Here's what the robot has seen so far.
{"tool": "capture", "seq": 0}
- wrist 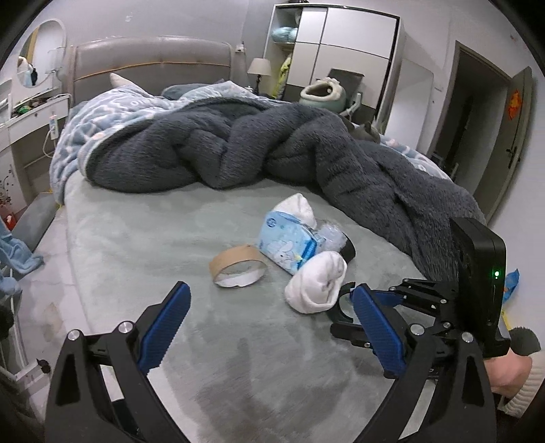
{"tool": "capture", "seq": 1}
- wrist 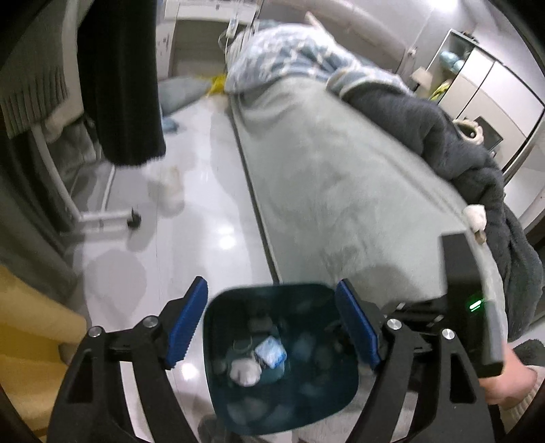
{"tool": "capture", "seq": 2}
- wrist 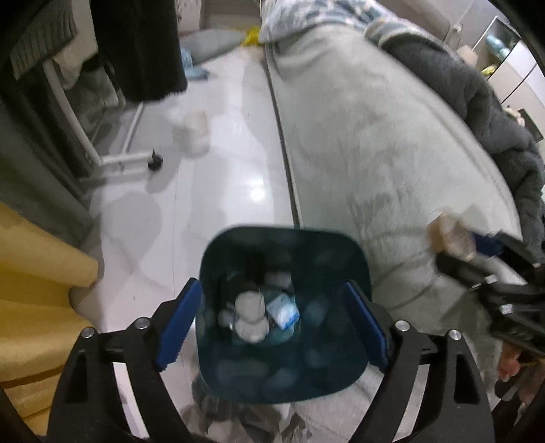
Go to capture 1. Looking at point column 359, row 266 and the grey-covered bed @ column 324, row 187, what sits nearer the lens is point column 359, row 266.
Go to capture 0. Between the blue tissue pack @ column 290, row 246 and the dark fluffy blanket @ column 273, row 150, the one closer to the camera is the blue tissue pack.
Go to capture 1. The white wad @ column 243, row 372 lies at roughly 402 mm from the camera.
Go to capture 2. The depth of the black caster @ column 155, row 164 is 527 mm.
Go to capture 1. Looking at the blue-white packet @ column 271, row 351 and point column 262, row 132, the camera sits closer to the blue-white packet @ column 271, row 351.
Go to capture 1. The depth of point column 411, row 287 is 210 mm.
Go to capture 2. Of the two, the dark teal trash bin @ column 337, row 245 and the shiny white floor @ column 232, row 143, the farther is the shiny white floor.
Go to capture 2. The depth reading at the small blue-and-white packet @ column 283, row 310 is 457 mm.
